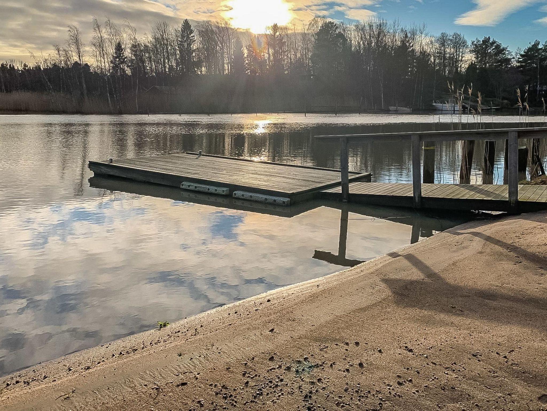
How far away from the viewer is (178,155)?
43.9 feet

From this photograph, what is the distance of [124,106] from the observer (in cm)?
5025

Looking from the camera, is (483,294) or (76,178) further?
(76,178)

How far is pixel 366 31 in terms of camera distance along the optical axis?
257ft

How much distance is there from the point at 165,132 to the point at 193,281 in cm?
2211

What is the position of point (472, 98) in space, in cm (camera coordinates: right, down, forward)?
(2272, -1221, 5409)

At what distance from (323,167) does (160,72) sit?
209ft

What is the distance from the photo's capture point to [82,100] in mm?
48406

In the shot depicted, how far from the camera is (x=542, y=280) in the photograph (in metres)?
3.71

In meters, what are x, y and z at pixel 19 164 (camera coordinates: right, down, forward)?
(-7.40, -1.20, 13.82)

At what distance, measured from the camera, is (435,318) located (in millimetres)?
3125

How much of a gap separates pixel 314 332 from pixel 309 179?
7.02 m

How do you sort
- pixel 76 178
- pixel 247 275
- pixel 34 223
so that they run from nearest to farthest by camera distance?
pixel 247 275
pixel 34 223
pixel 76 178

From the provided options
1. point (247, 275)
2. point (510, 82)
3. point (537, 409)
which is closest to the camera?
point (537, 409)

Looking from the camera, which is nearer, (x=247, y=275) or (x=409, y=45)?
(x=247, y=275)

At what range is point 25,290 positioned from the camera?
15.1ft

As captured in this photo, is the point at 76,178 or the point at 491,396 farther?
the point at 76,178

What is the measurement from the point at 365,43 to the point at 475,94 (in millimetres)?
27879

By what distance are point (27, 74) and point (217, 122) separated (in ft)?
135

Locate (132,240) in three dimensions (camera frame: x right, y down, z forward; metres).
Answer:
(-1.89, 0.48, 6.37)

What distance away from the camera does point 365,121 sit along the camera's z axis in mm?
37531

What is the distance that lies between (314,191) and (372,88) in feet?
211

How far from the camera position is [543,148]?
12492mm
